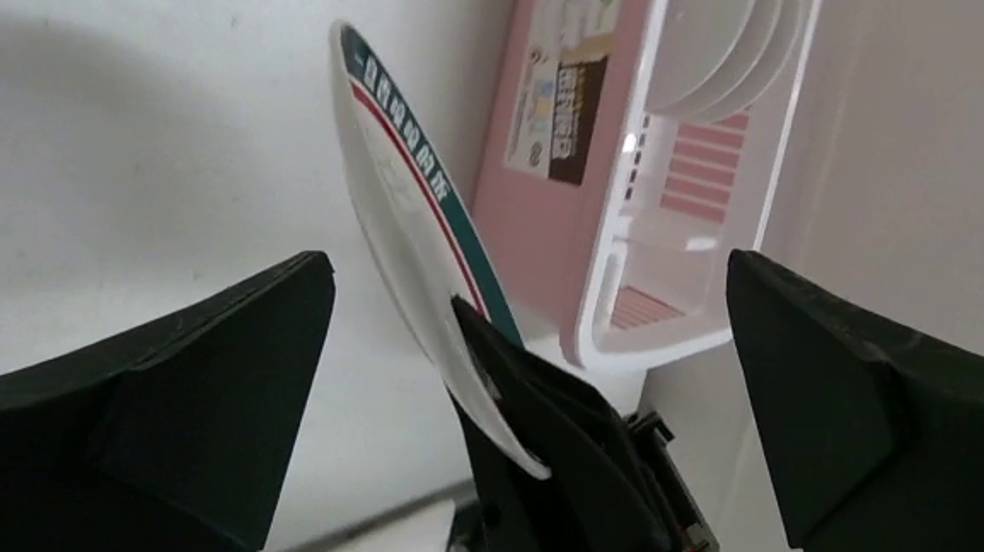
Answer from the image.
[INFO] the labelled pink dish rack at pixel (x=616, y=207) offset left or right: right 51 millimetres
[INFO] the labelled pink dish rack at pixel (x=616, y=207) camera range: 451 millimetres
